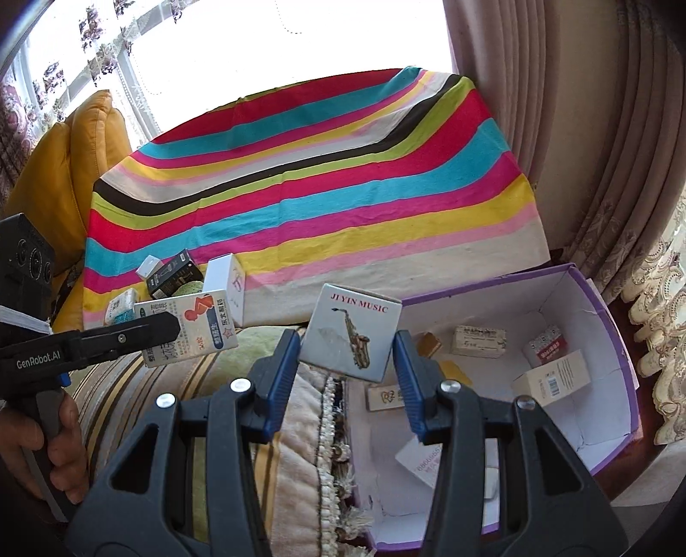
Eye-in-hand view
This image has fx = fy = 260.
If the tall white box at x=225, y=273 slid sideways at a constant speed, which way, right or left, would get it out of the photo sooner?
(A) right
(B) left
(B) left
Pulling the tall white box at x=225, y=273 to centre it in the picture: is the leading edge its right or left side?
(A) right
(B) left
(A) right
